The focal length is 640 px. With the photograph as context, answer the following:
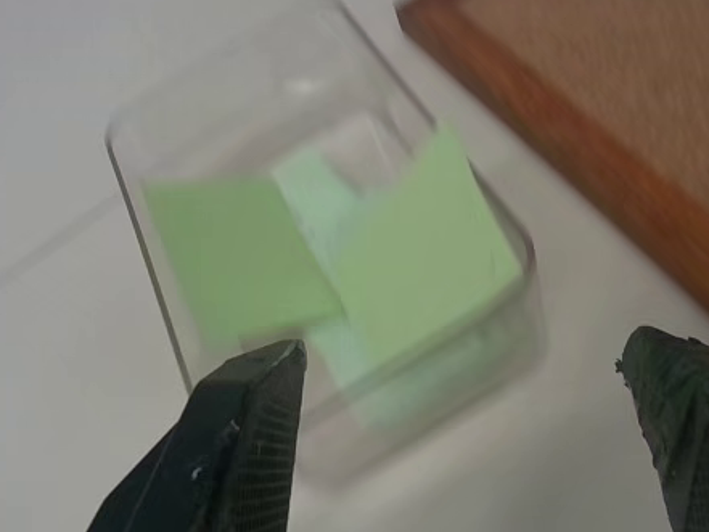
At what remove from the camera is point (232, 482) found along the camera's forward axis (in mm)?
66

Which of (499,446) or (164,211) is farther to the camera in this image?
(164,211)

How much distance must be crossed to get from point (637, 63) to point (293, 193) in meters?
0.142

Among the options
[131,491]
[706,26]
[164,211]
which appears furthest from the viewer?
[706,26]

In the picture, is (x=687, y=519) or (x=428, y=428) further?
(x=428, y=428)

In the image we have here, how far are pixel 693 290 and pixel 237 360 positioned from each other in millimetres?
152

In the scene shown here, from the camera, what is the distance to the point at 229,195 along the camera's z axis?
0.232 metres

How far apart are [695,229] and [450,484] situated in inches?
4.38

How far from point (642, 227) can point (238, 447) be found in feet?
0.565

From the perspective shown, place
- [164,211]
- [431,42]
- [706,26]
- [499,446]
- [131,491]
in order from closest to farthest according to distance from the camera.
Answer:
[131,491]
[499,446]
[164,211]
[706,26]
[431,42]

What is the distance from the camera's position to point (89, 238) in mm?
296

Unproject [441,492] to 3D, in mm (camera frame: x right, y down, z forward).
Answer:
(25, 66, 178)

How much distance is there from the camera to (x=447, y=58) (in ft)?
0.910

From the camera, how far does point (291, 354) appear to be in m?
0.097

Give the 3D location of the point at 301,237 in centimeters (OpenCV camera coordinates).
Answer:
(-1.9, -1.0, 23.3)

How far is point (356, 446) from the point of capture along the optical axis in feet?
0.608

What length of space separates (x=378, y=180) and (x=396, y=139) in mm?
23

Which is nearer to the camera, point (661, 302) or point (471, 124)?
point (661, 302)

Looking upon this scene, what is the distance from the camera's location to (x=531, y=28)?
0.269 metres

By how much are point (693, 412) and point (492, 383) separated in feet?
0.385

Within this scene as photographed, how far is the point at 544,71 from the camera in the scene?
25.4 centimetres

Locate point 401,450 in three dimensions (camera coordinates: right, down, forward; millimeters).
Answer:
(14, 57, 190)

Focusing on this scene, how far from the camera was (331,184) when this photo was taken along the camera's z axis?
0.238 metres
